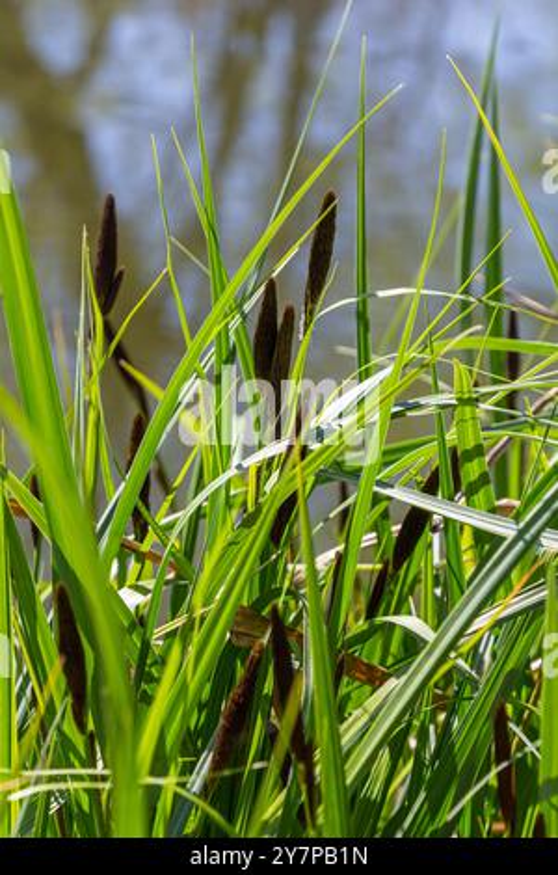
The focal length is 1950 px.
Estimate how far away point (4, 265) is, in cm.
60.7
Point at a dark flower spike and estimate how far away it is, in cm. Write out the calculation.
Location: (283, 702)
Edges: (272, 605), (313, 820)
Size in pixels = sqrt((313 - 272)^2 + (820 - 605)^2) = 219 px
Physical size: about 6.2 cm
Depth = focal length * physical size / size in pixels = 1950 * 6.2 / 219 = 55.2 cm
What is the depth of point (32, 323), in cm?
60.8
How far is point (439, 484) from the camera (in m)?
0.74
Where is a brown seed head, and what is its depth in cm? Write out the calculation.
Location: (71, 656)
Edges: (60, 583), (84, 732)
Size in pixels = sqrt((84 - 60)^2 + (732 - 583)^2) = 151 px
Physical size: about 4.4 cm
Depth = focal length * physical size / size in pixels = 1950 * 4.4 / 151 = 56.8 cm
